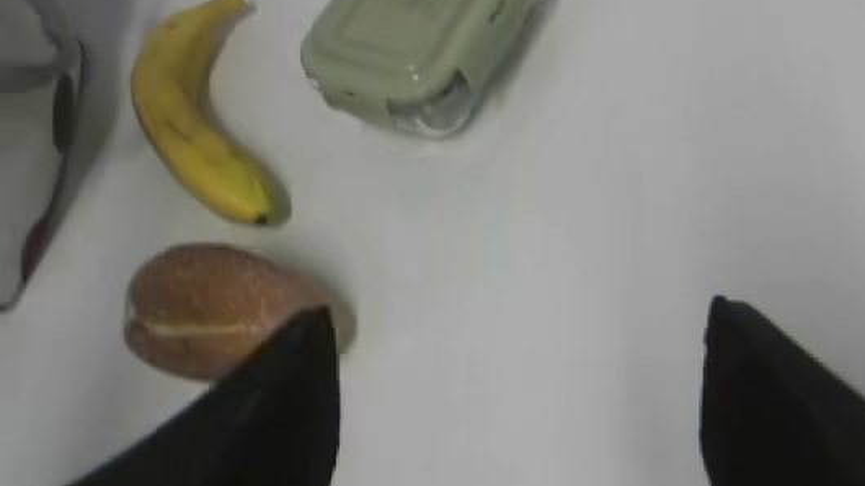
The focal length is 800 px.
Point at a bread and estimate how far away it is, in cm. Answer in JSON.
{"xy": [204, 307], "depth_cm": 36.9}
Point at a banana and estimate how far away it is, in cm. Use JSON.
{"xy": [188, 126], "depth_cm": 47.2}
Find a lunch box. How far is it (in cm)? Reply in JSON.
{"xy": [425, 4], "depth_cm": 43.6}
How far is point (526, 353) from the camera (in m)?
0.375
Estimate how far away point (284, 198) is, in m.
0.468
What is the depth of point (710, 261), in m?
0.373
